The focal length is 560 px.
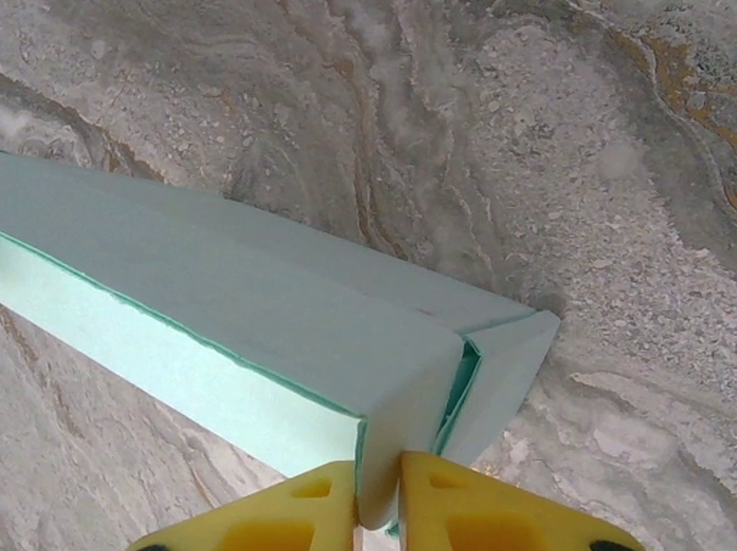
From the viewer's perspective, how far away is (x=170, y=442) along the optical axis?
27.2 cm

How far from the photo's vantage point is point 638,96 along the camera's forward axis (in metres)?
0.18

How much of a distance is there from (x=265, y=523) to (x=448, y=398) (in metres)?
0.05

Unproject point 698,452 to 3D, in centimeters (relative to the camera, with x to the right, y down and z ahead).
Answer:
(10.4, 5.6, 17.4)

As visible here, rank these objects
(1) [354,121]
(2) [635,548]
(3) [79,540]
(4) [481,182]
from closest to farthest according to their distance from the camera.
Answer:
1. (2) [635,548]
2. (4) [481,182]
3. (1) [354,121]
4. (3) [79,540]

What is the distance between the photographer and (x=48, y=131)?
312 millimetres

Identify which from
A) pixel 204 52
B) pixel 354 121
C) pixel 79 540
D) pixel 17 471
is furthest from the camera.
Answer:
pixel 17 471

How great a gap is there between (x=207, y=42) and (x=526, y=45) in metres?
0.15

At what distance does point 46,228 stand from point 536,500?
114 mm

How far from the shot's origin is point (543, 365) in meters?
0.20

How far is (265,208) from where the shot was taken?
24.7cm

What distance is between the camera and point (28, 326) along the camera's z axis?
31.9cm

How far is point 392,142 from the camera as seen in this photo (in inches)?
8.69

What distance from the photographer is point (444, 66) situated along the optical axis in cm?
21.1

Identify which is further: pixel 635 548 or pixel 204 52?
pixel 204 52

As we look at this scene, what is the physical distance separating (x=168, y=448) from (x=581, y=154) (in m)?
0.23

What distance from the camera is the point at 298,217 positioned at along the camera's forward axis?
24.0cm

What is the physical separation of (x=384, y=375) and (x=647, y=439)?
134mm

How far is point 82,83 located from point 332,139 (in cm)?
16.1

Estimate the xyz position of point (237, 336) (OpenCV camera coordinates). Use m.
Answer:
(-0.021, 0.010, 0.092)

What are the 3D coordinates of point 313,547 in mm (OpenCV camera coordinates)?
(-6, 31, 64)

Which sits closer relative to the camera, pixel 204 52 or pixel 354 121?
pixel 354 121

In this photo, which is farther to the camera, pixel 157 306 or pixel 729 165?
pixel 729 165
